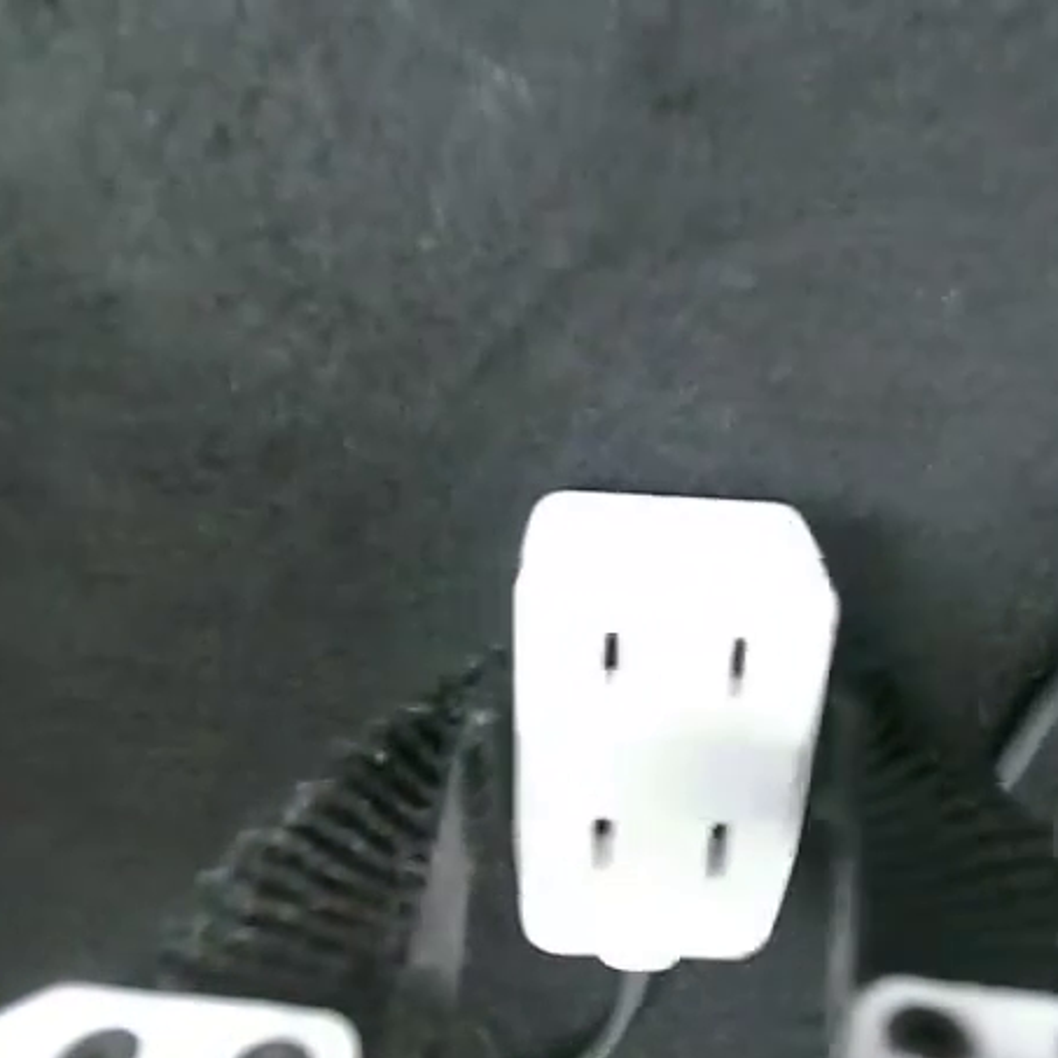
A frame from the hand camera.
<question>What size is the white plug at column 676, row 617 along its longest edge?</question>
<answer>Approx. 5.3 cm.</answer>
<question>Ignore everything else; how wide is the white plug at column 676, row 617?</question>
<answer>Approx. 3.0 cm.</answer>
